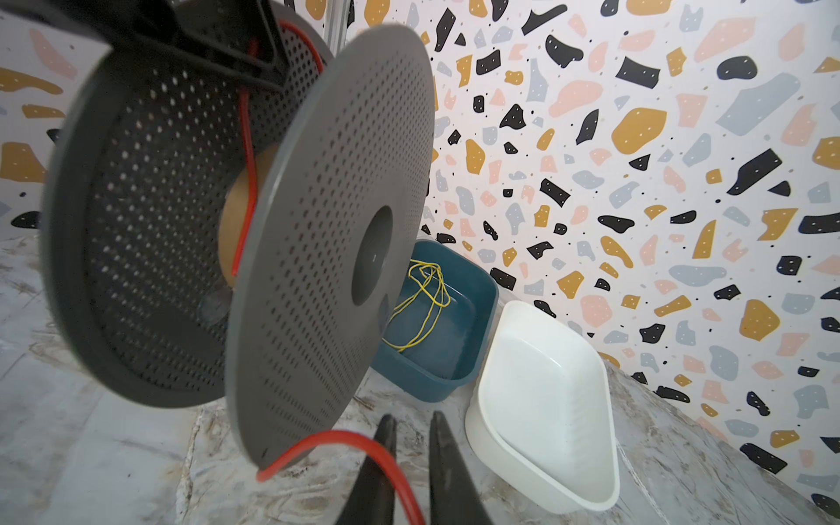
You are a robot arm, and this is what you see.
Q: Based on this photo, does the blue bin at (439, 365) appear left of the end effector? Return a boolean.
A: False
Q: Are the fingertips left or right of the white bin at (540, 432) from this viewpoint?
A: Left
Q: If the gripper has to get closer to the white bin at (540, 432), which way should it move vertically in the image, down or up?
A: Down
